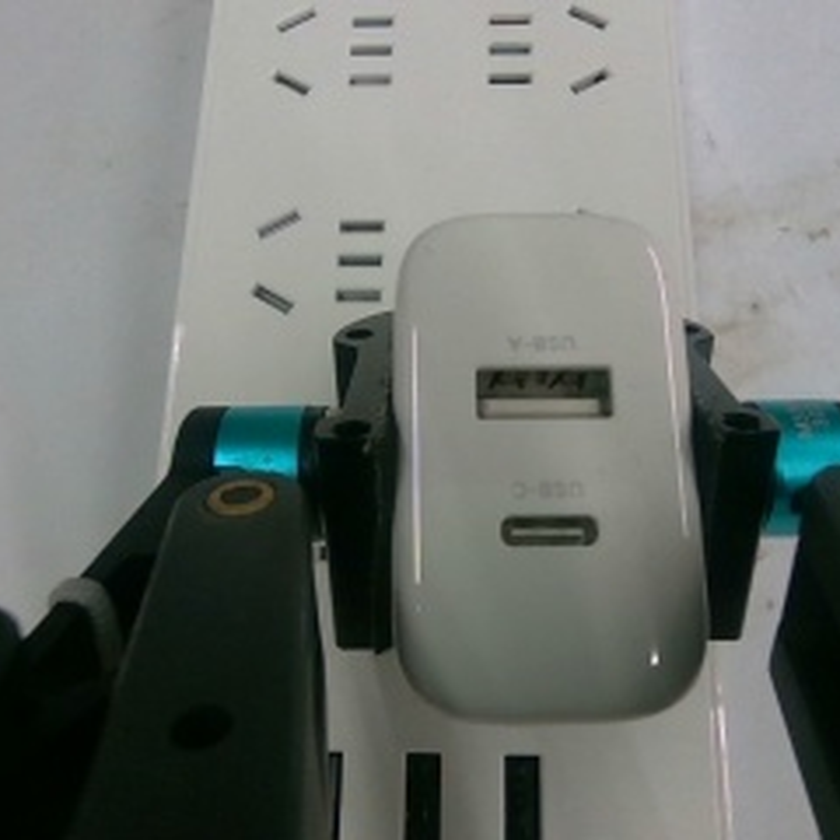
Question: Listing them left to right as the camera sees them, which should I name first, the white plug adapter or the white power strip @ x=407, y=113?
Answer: The white power strip.

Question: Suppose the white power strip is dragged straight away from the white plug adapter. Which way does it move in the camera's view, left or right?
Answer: Left.

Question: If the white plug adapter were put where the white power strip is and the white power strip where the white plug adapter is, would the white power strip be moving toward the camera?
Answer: Yes.

